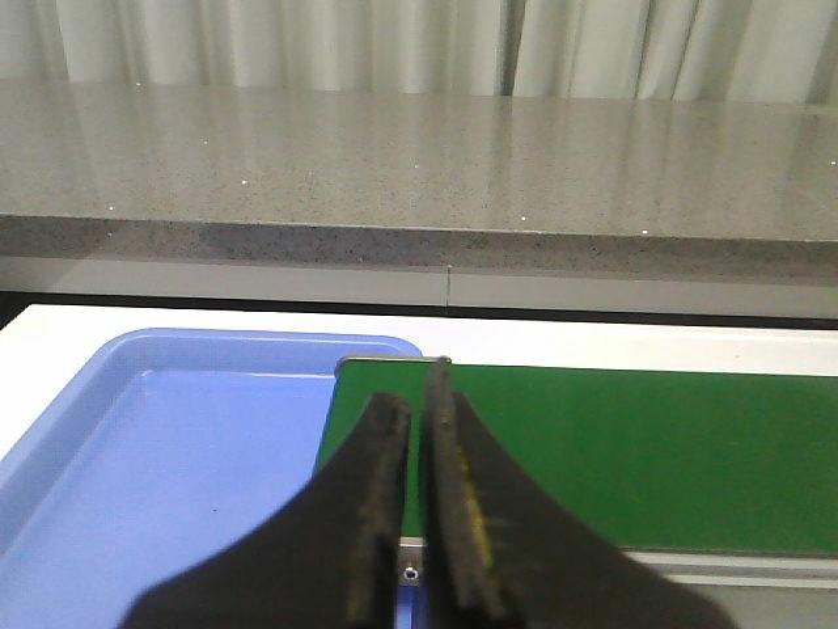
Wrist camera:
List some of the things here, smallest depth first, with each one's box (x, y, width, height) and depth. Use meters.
- green board: [318, 360, 520, 196]; 0.362 m
- blue tray: [0, 329, 420, 300]; 0.457 m

